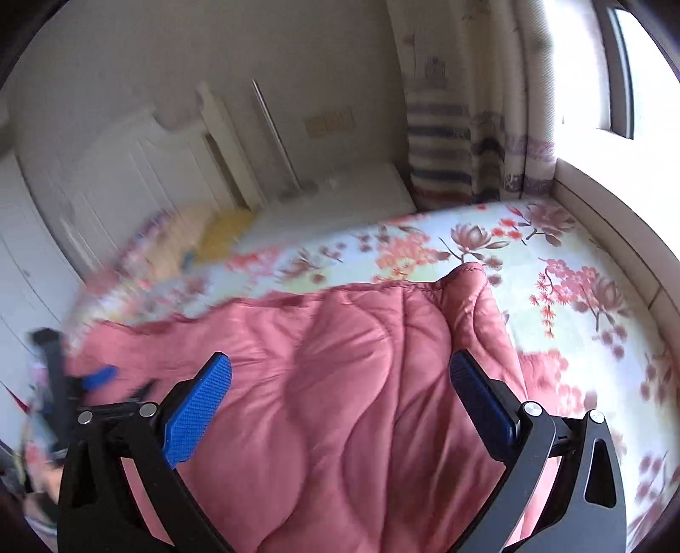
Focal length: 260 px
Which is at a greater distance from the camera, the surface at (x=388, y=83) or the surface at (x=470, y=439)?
the surface at (x=388, y=83)
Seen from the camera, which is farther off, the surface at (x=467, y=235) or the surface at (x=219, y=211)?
the surface at (x=219, y=211)
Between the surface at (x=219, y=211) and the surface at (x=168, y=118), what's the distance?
49.9 centimetres
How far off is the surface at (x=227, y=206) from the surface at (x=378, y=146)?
67.1 centimetres
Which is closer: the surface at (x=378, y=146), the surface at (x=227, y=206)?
the surface at (x=378, y=146)
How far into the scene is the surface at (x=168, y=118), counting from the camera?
75.6 centimetres
